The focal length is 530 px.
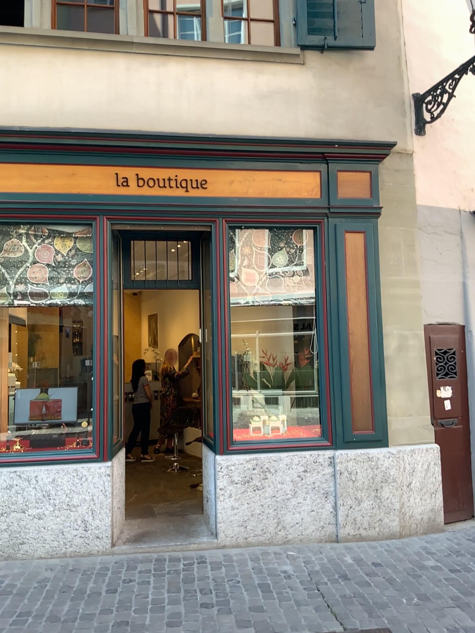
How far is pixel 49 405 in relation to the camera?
15.5ft

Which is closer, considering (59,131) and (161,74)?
(59,131)

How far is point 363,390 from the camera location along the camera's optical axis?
15.7 feet

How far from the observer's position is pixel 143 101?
4.72 meters

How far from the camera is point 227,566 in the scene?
407 centimetres

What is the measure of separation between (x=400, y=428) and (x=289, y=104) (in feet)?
10.5

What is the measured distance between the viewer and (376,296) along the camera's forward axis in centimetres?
488

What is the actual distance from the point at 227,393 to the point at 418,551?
2.04 meters

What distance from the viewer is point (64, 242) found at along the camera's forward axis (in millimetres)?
4676

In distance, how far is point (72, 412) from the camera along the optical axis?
4.78m

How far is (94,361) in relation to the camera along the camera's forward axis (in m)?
4.49

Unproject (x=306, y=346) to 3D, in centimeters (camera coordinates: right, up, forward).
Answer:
(64, -30, 499)

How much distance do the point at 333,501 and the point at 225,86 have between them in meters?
3.90

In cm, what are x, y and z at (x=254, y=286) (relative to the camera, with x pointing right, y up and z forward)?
(15, 26, 492)

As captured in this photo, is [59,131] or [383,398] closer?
[59,131]

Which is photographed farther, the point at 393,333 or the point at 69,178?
the point at 393,333

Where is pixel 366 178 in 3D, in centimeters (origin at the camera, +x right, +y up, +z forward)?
(120, 128, 495)

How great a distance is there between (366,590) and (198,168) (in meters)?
3.60

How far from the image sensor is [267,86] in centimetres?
499

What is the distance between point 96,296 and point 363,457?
9.00 ft

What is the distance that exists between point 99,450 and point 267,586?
1.73 metres
